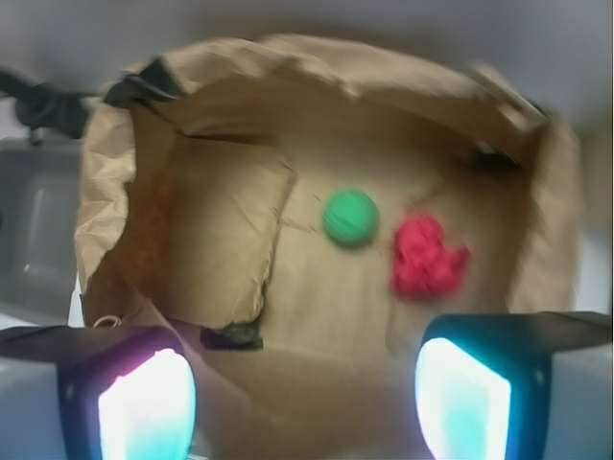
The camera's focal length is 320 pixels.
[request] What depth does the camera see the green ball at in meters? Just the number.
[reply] 0.226
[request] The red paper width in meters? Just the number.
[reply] 0.047
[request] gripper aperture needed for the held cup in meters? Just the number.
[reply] Held cup not found
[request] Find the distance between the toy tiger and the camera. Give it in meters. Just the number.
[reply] Not in this picture
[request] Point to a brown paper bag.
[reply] (193,220)
